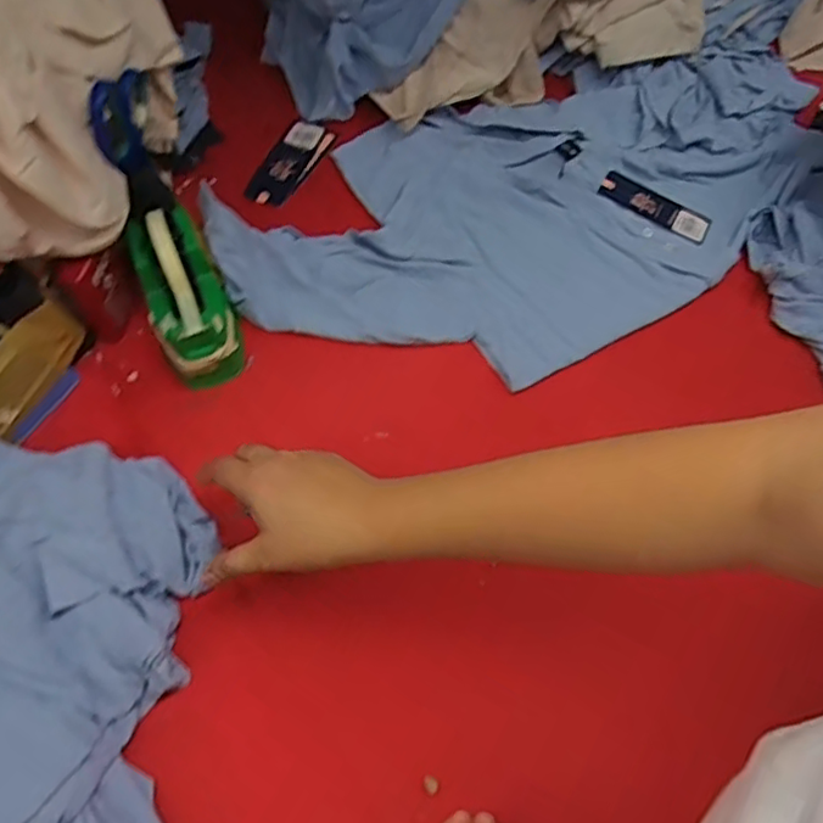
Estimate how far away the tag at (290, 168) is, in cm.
76.2
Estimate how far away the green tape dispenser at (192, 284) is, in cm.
61.8
